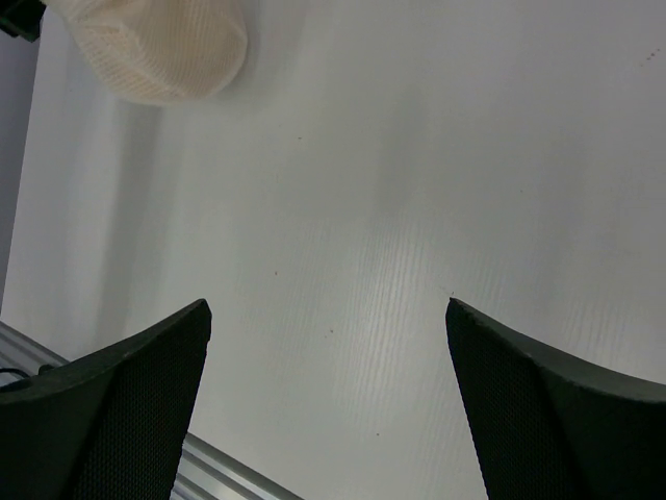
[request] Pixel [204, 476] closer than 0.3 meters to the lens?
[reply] Nope.
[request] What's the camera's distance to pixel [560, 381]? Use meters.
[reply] Approximately 0.076 meters.
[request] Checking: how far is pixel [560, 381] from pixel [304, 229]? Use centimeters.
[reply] Approximately 33.5 centimeters.
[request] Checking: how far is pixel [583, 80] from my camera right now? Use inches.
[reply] Approximately 11.5 inches.
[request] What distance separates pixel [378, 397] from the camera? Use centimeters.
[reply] Approximately 35.8 centimeters.
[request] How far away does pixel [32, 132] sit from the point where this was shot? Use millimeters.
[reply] Approximately 654 millimeters.
